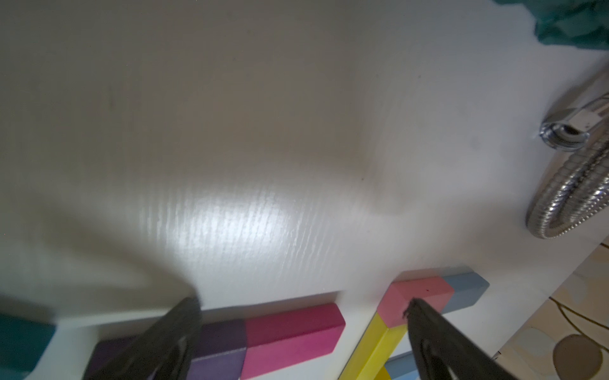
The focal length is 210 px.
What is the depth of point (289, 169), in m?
0.084
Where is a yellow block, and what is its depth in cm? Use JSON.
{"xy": [377, 345], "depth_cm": 16.4}
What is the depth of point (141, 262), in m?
0.078
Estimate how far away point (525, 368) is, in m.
0.488
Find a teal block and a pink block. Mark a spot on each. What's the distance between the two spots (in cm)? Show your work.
Teal block: pixel (468, 284), depth ≈ 18.5 cm
Pink block: pixel (295, 337), depth ≈ 11.3 cm
Difference in the image plane ≈ 14.9 cm
Depth difference = 18.5 − 11.3 = 7.2 cm
Distance = √(difference in the image plane² + depth difference²) = √(14.9² + 7.2²) = 16.5 cm
